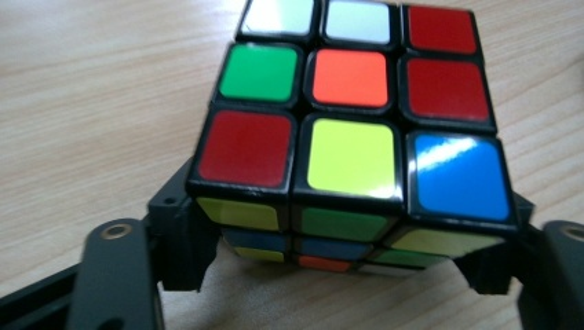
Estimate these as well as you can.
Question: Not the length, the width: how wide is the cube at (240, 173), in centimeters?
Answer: 1.6cm

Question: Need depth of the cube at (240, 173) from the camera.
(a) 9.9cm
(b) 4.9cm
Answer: b

